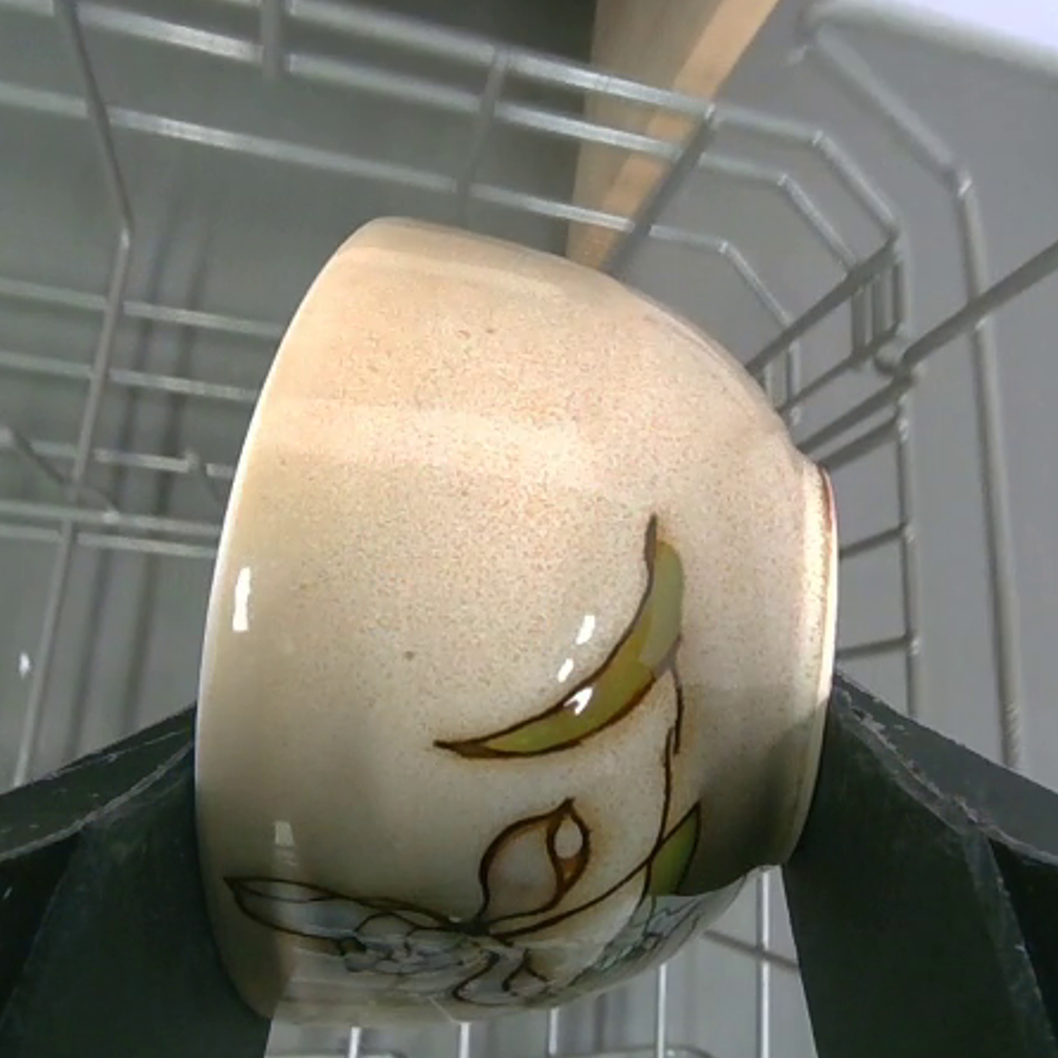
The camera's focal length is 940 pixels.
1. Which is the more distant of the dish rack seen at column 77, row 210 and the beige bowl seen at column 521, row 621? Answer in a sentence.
In this photo, of the dish rack seen at column 77, row 210 and the beige bowl seen at column 521, row 621, the more distant one is the dish rack.
